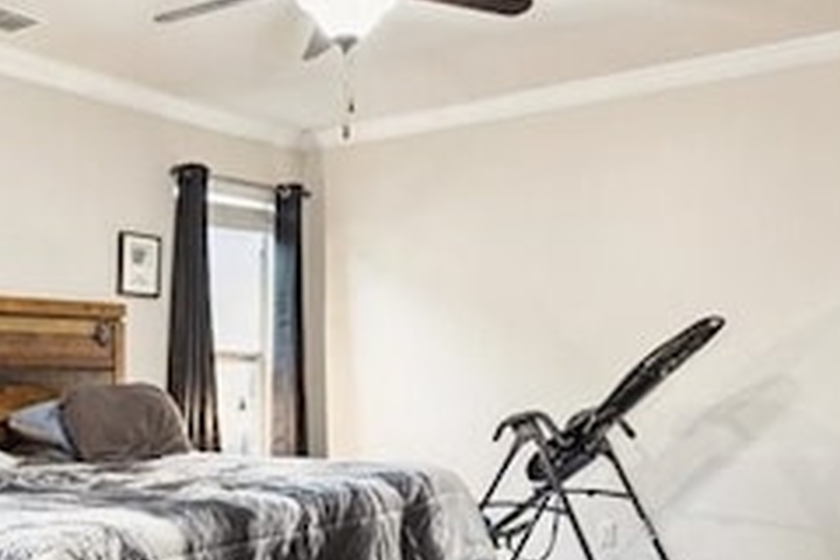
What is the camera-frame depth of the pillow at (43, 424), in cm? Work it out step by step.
Edges: (7, 428), (64, 428)
True span across the view ≈ 24.7 cm
Span in the image = 64 - 7 = 57 px
Focal length ≈ 1040 px
Depth = focal length * true span / span in the image = 1040 * 24.7 / 57 = 450.7 cm
